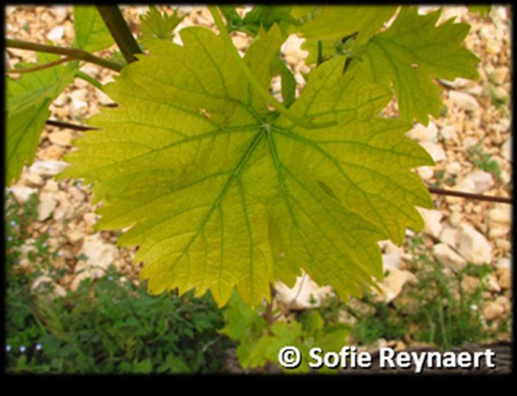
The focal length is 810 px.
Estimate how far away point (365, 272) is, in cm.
28.8
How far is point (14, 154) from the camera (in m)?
0.309
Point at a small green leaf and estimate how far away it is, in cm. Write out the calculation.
Location: (31, 111)
Edges: (5, 181), (53, 55)
Span in pixels = √((53 - 5)² + (181 - 55)²) = 135 px
True span ≈ 5.1 cm
Depth = focal length · true span / span in pixels = 810 · 5.1 / 135 = 30.6 cm
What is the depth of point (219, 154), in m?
0.287
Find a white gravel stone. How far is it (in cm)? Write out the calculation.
Location: (302, 293)
Edges: (276, 294), (333, 293)
Span in pixels = √((333 - 276)² + (294 - 293)²) = 57 px
True span ≈ 4.6 cm
Depth = focal length · true span / span in pixels = 810 · 4.6 / 57 = 65.4 cm
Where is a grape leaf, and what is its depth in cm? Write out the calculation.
Location: (247, 171)
Edges: (77, 142), (428, 206)
Span in pixels = √((428 - 77)² + (206 - 142)²) = 357 px
True span ≈ 12.5 cm
Depth = focal length · true span / span in pixels = 810 · 12.5 / 357 = 28.4 cm
